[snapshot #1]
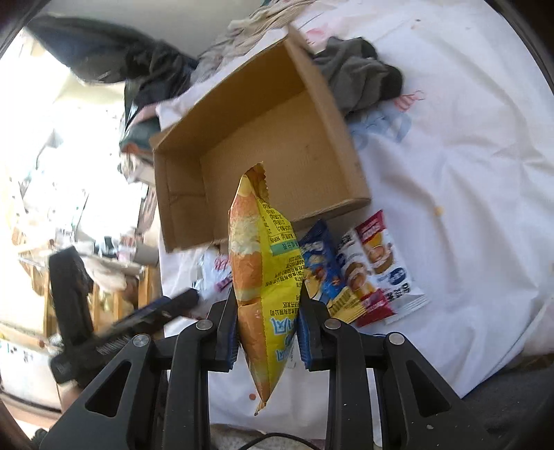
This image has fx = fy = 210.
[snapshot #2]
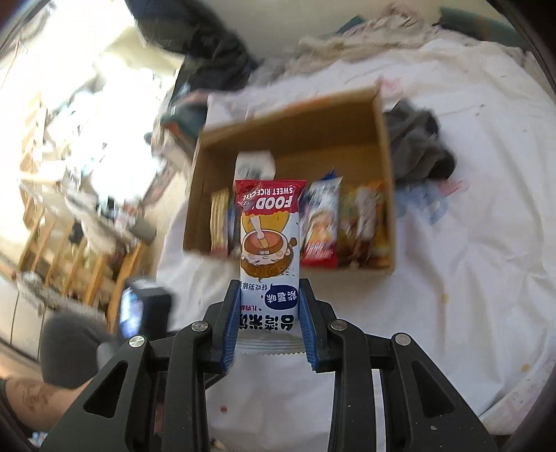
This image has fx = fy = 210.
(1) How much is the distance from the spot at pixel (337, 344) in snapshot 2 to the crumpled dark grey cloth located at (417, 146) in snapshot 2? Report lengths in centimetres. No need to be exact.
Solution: approx 29 cm
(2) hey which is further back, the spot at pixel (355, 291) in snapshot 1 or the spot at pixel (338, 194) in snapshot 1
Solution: My answer is the spot at pixel (338, 194) in snapshot 1.
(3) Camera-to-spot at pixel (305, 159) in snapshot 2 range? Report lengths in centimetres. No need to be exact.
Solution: 33 cm or so.
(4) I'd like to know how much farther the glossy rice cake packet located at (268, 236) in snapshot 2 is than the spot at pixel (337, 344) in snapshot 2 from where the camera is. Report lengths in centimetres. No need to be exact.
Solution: 5 cm more distance.
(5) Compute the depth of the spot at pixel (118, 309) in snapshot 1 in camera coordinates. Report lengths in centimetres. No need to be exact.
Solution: It's roughly 128 cm from the lens.
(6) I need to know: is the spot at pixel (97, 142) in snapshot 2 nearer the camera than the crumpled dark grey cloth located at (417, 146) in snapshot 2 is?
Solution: Nope.
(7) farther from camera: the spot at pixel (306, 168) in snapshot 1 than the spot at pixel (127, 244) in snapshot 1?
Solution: Nope.
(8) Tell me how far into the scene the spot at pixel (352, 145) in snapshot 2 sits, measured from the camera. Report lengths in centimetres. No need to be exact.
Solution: Around 28 cm.
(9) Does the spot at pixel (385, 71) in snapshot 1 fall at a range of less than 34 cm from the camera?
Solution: Yep.
